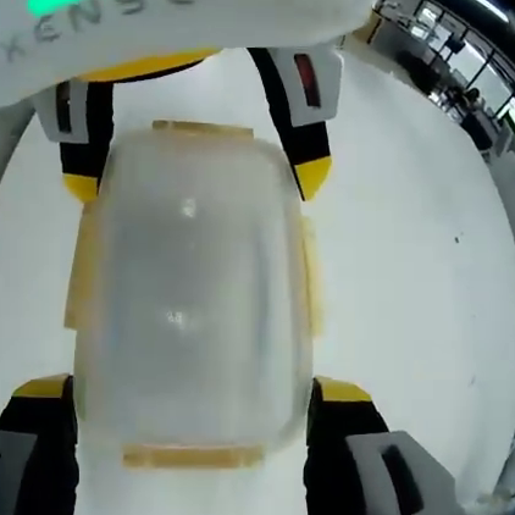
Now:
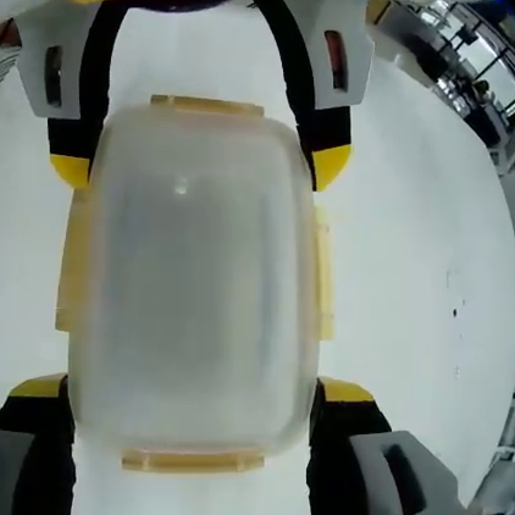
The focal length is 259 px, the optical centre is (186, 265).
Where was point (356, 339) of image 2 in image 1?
[384, 232]
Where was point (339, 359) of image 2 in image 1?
[376, 243]
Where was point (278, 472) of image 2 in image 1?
[355, 347]
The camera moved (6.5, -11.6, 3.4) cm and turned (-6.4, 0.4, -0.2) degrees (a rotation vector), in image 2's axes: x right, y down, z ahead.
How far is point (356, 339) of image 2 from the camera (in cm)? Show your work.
Match in image 1: (384, 232)
Lens distortion: too large to triangulate
Estimated depth ≈ 17.0 cm
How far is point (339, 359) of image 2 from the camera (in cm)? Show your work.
Match in image 1: (376, 243)
Lens distortion: too large to triangulate
Estimated depth ≈ 16.7 cm
